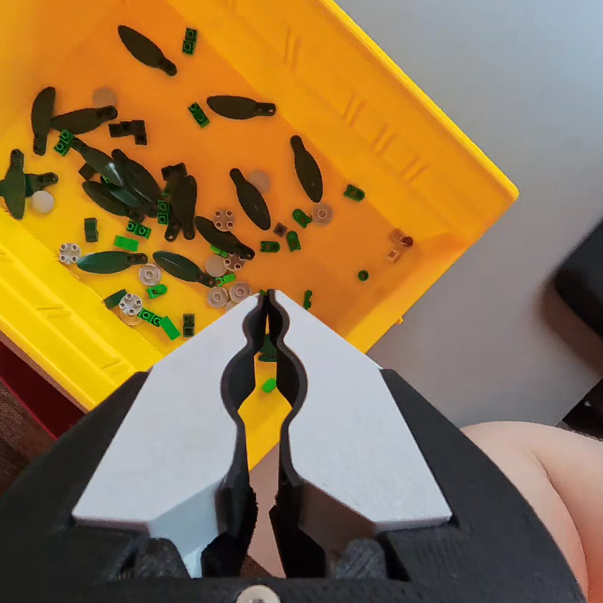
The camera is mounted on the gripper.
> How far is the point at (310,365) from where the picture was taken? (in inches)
3.8in.
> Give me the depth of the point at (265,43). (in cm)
24.4cm.
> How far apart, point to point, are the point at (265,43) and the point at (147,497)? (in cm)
25.6cm.
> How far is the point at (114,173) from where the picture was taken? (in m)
0.269m.
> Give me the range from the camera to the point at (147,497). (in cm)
6.3cm.
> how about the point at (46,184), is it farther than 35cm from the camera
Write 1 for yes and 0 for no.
0
